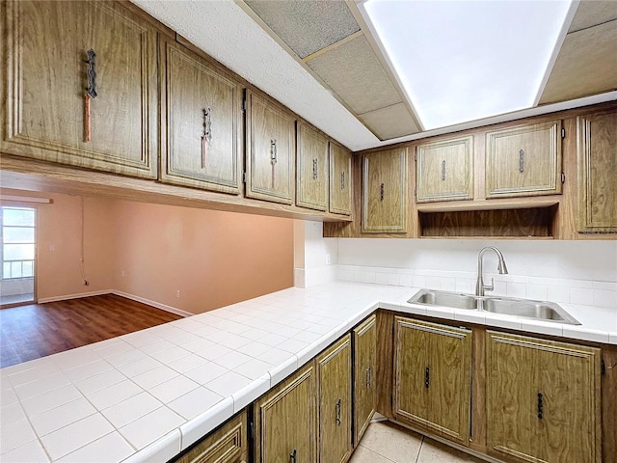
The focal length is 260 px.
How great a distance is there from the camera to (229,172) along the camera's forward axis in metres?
1.24

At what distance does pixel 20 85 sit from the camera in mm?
665

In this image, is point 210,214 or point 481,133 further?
point 210,214

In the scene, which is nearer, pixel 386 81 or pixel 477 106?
pixel 386 81

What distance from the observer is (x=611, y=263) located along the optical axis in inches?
68.6

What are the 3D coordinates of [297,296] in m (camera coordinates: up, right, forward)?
(-0.51, -0.09, 2.06)

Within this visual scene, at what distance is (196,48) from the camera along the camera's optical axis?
1091 mm

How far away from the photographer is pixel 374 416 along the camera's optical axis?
6.81 feet

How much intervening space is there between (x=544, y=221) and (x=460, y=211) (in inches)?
21.5

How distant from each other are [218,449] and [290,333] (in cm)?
58

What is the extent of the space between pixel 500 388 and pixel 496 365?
0.13 metres

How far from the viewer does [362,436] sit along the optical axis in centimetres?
186

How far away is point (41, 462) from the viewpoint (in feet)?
1.86

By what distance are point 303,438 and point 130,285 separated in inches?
254

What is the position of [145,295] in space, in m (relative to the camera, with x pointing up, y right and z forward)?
(-1.40, -3.56, 5.71)

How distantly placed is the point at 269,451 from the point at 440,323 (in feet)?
4.24

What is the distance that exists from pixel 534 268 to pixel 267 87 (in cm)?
224

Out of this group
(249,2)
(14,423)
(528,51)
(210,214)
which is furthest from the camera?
(210,214)

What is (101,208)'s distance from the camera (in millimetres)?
6609

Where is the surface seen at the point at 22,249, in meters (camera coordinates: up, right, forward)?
(-0.39, -6.28, 5.76)

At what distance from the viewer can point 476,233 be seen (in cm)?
216

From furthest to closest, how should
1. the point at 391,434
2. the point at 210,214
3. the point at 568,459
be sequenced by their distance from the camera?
the point at 210,214 → the point at 391,434 → the point at 568,459

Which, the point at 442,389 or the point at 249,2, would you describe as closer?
the point at 249,2
